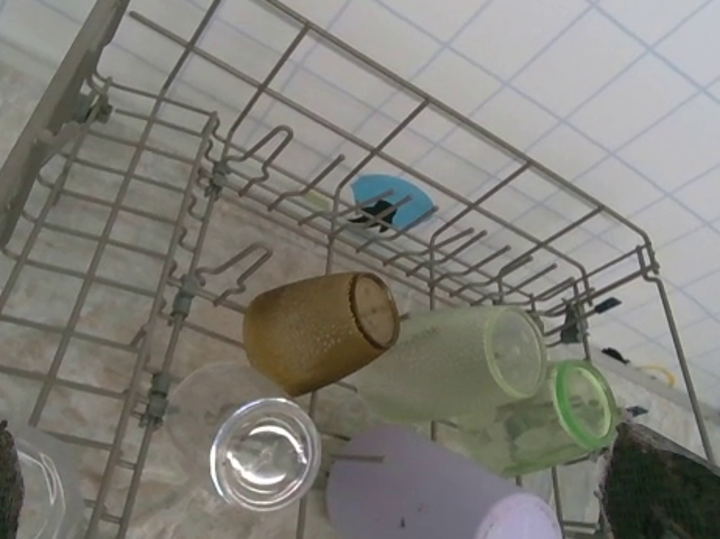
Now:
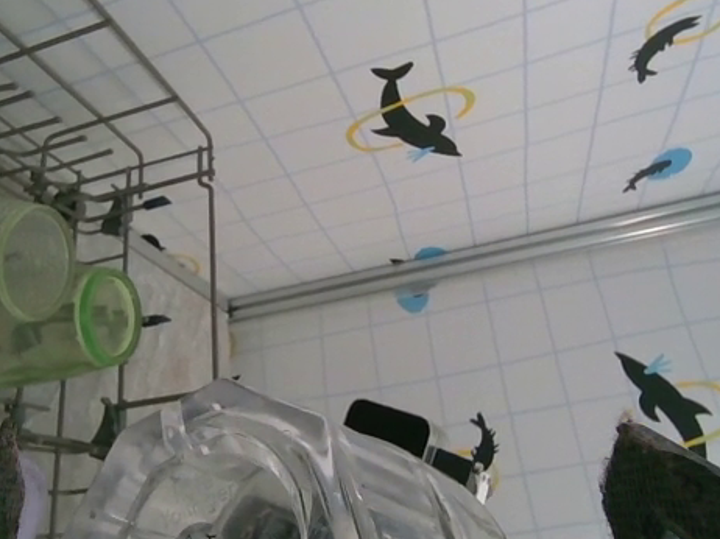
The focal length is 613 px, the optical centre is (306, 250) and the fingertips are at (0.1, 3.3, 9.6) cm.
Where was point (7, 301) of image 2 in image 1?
[500, 380]
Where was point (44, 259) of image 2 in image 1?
[521, 348]
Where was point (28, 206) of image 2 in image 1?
[501, 306]
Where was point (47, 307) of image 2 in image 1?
[531, 387]
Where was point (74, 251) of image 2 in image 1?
[542, 346]
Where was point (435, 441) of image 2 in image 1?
out of view
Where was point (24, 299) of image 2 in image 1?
[512, 380]
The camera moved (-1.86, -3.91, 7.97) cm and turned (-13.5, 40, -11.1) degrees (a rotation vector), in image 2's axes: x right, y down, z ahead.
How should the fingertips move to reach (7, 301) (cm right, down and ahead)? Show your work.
Same point in image 1: (500, 380)
Lens distortion: small
Without the rotation = (500, 380) rotated by (13.5, -40, 11.1) degrees = (39, 222)
Shift in y = 222 - 301 = -79 px
Pixels from centre = 222 - 250 = -28 px
Depth = (focal length · move down - pixels from centre · move ahead) / shift = (613 · (-3.91) - (-28) · 7.97) / (-79) = (-2396.83 - (-223.16)) / (-79) = -2173.67 / (-79) = 27.5 cm
Right of the camera = (x - centre x) · depth / focal length = (7 - 306) · 27.5 / 613 = -13.4 cm
Down from the camera = (y - centre y) · depth / focal length = (301 - 250) · 27.5 / 613 = 2.3 cm
Offset = (right, down, depth) - fingertips = (-13.4, 2.3, 27.5) - (0.1, 3.3, 9.6) = (-13.5, -1.0, 17.9) cm
Between the fingers? no
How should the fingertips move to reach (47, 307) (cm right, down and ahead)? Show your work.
Same point in image 1: (531, 387)
Lens distortion: small
Without the rotation = (531, 387) rotated by (13.5, -40, 11.1) degrees = (69, 233)
Shift in y = 233 - 307 = -74 px
Pixels from centre = 233 - 250 = -17 px
Depth = (focal length · move down - pixels from centre · move ahead) / shift = (613 · (-3.91) - (-17) · 7.97) / (-74) = (-2396.83 - (-135.49)) / (-74) = -2261.34 / (-74) = 30.6 cm
Right of the camera = (x - centre x) · depth / focal length = (47 - 306) · 30.6 / 613 = -12.9 cm
Down from the camera = (y - centre y) · depth / focal length = (307 - 250) · 30.6 / 613 = 2.8 cm
Offset = (right, down, depth) - fingertips = (-12.9, 2.8, 30.6) - (0.1, 3.3, 9.6) = (-13.0, -0.5, 21.0) cm
Between the fingers? no
